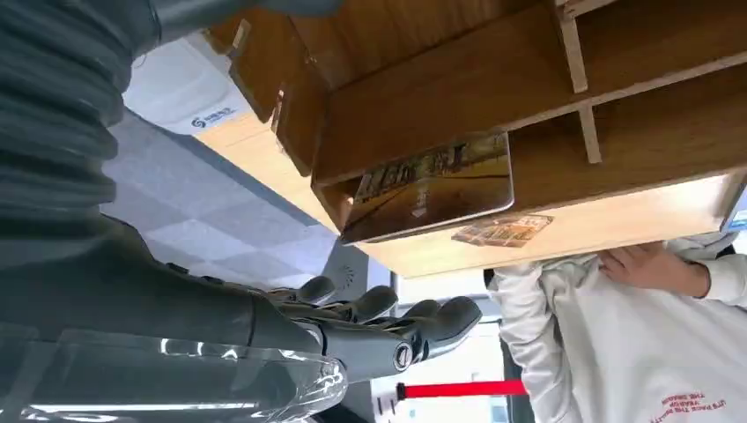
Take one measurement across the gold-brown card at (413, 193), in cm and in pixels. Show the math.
Actual span ≈ 5.4 cm
Opposite edges: (350, 210), (511, 167)
Span in the image = sqrt((511 - 350)^2 + (210 - 167)^2) = 167 px
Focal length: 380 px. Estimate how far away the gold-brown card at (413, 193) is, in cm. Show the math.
Depth = focal length * actual span / span in the image = 380 * 5.4 / 167 = 12.3 cm
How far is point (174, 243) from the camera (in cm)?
239.5
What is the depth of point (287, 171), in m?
0.363
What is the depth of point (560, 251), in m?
0.521
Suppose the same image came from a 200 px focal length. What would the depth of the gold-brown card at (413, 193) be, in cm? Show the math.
Depth = focal length * actual span / span in the image = 200 * 5.4 / 167 = 6.5 cm
